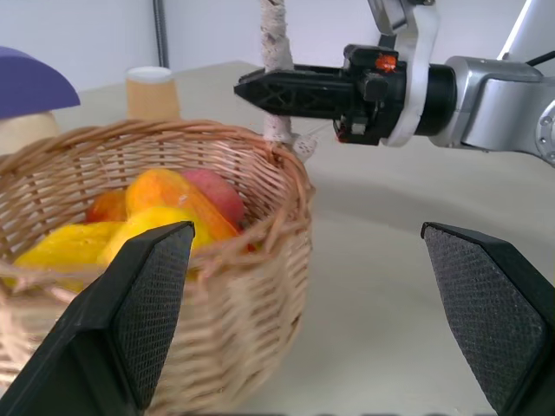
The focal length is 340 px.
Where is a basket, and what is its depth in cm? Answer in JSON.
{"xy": [238, 325], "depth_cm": 15.7}
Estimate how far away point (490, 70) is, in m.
0.209
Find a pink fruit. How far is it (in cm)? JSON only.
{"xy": [212, 185], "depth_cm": 27.0}
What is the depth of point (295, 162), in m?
0.220
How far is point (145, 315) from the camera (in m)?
0.070
